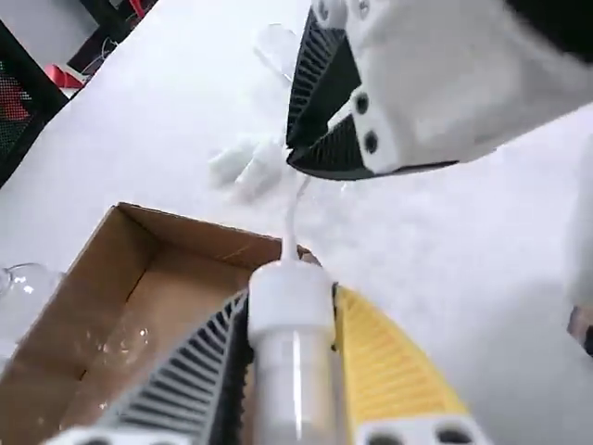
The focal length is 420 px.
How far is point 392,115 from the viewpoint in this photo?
0.097m

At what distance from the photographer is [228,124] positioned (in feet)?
1.183

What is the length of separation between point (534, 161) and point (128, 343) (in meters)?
0.274

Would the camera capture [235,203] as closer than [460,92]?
No

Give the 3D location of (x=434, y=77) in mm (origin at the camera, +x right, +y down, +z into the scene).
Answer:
(29, -31, 88)

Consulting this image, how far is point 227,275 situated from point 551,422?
19.0 centimetres

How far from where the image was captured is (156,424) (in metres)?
0.076

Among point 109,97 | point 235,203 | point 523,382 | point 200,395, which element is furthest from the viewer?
point 109,97

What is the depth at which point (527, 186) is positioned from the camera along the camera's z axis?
0.795ft

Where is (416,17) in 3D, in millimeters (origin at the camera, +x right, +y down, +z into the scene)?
(24, -41, 83)

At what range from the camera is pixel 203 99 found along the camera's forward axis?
0.390 metres

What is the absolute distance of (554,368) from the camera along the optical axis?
0.191 meters

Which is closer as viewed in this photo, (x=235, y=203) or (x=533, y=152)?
(x=533, y=152)

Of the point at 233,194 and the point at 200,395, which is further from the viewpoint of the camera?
the point at 233,194

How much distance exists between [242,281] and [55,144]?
294 mm

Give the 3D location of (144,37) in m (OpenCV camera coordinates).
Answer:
(-0.179, -0.220, 0.495)

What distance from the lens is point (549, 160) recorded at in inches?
9.69

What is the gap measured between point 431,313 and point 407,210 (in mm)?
68

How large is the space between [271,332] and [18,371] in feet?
0.688

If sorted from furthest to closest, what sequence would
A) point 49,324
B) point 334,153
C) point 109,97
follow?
1. point 109,97
2. point 49,324
3. point 334,153

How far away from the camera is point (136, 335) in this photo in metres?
0.272

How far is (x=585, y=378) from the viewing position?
18.5 centimetres

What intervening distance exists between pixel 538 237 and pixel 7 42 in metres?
0.666
